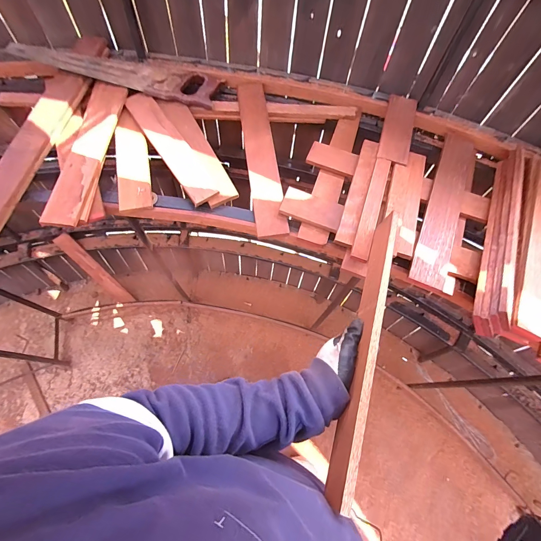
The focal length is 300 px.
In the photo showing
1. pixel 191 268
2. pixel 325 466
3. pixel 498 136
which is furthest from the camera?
pixel 191 268

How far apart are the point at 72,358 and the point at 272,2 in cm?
144.3

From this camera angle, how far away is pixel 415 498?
3.681ft

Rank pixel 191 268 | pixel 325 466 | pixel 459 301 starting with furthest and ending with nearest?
pixel 191 268
pixel 325 466
pixel 459 301

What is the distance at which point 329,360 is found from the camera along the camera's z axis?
40.2cm

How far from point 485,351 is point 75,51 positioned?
1538 millimetres

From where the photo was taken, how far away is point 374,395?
48.83 inches

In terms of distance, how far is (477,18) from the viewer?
1.931 feet

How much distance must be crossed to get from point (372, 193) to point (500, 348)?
90.0 centimetres

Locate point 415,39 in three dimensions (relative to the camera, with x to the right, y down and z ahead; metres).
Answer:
(0.316, -0.505, 0.645)

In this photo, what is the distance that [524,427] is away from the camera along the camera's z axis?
1198 millimetres

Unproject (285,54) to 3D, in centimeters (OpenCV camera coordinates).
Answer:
(3.8, -53.1, 72.9)

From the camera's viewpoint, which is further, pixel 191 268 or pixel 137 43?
pixel 191 268

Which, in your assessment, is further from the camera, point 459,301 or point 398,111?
point 398,111

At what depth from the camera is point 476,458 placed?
115.1 cm

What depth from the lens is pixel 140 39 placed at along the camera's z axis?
2.374 ft

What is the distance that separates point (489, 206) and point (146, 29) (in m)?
0.88

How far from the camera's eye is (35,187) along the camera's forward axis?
1018 mm

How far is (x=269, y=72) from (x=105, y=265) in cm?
102.3

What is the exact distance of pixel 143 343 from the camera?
1313mm

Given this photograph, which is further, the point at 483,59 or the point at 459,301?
the point at 483,59

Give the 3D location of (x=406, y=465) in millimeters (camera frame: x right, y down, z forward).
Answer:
(537, 769, 1165)

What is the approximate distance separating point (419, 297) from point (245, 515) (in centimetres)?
110.5
